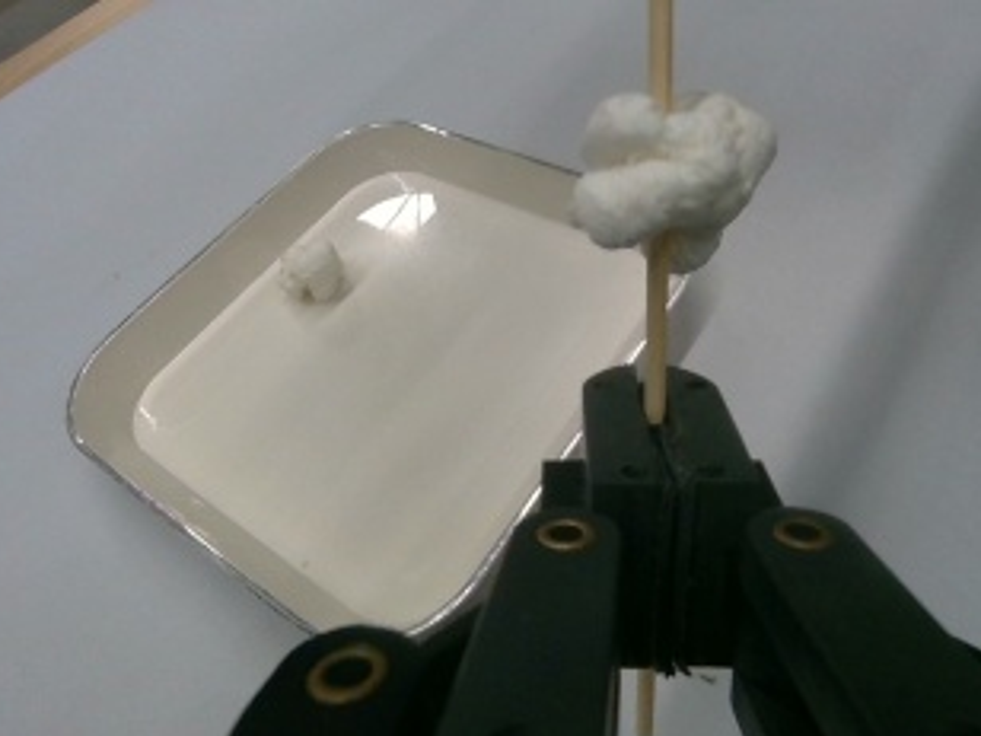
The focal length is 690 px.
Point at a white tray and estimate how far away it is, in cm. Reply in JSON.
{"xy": [336, 431], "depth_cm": 20.2}
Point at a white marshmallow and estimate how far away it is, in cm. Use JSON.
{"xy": [680, 167], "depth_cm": 8.8}
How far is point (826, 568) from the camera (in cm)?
6.6
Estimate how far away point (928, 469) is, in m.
0.17
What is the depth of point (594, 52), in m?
0.29
